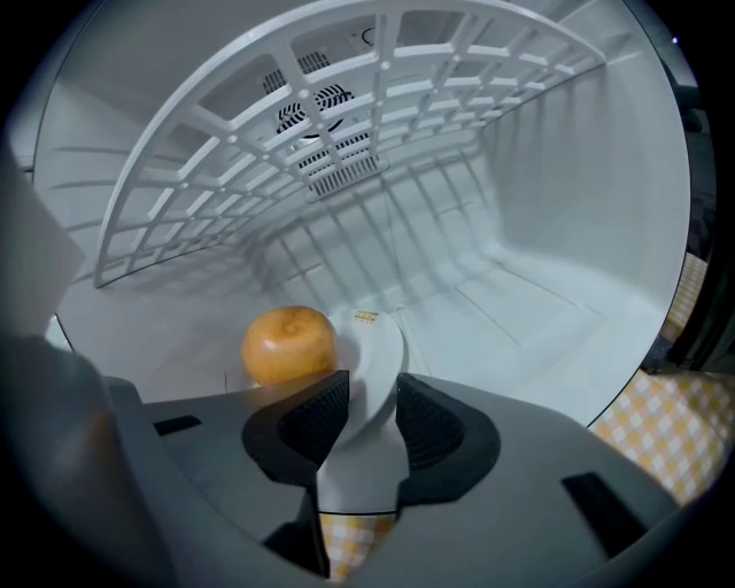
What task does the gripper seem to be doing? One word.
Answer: Grasping
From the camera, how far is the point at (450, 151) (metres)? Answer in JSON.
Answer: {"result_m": 0.168}
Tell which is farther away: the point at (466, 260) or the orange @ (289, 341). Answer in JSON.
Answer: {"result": "point at (466, 260)"}
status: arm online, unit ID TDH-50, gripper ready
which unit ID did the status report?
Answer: The unit ID is TDH-50.
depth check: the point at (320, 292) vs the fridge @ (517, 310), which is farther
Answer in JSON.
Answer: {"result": "point at (320, 292)"}
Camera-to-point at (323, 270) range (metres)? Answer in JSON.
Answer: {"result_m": 0.221}
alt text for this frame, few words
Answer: Gripper inside a white fridge compartment
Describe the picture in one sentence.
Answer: A two-jaw gripper reaches into a white fridge-like compartment with a slatted rack, where a round orange fruit sits next to a white plate-like object.
